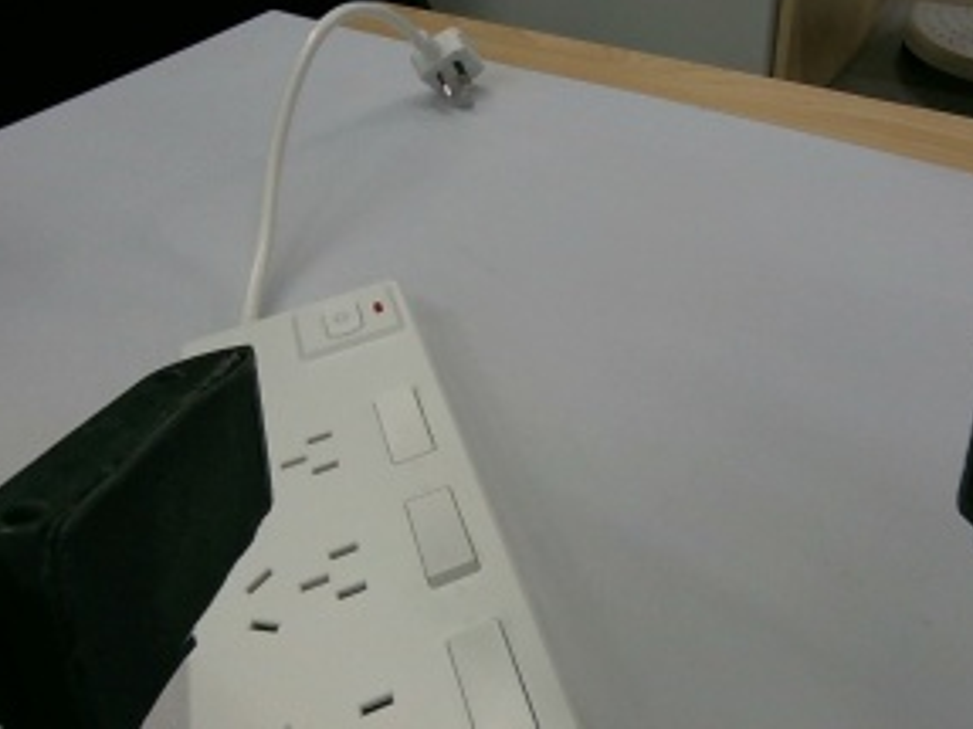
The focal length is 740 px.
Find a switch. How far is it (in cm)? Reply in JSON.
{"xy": [442, 540], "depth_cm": 20.0}
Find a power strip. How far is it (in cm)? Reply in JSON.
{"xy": [367, 628], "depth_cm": 18.5}
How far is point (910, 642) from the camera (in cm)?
19.3
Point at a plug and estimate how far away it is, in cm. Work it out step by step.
Pixel: (449, 62)
Edges: (431, 46), (474, 89)
Size in pixels = sqrt((474 - 431)**2 + (89 - 46)**2) = 61 px
Physical size ~ 3.6 cm
Depth = focal length * physical size / size in pixels = 740 * 3.6 / 61 = 43.7 cm
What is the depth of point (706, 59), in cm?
146.0
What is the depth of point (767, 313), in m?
0.291
